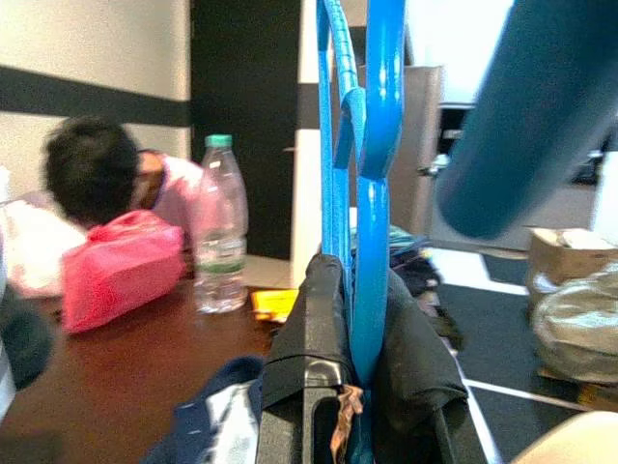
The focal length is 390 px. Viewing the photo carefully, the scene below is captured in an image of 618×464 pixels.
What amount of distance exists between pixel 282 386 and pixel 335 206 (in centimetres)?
7.1

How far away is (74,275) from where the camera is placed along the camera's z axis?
511 mm

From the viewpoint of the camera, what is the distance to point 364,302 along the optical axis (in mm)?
68

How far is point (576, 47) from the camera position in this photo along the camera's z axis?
2.74 inches

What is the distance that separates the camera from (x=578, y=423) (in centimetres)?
41.9

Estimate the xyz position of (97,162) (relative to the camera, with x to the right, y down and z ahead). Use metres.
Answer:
(-0.421, -0.124, 0.775)

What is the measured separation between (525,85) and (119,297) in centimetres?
58.2

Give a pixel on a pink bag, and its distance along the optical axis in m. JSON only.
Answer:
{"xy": [115, 266], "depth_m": 0.538}

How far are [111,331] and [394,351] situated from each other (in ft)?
1.859

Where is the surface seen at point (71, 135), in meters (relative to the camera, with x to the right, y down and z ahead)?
(-0.471, -0.178, 0.776)

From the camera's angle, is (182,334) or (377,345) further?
(182,334)

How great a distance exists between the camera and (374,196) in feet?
0.215

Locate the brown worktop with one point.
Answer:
(107,378)

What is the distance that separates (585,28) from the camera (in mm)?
67

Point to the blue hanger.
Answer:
(372,175)

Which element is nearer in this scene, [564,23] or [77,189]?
[564,23]

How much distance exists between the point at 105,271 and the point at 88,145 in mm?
370

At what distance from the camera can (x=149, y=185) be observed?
0.927 m

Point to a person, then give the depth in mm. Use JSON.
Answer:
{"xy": [97, 168], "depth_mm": 776}

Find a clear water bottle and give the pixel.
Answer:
(220, 233)

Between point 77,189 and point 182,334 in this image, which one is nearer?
point 182,334

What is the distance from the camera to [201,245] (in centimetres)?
59.5
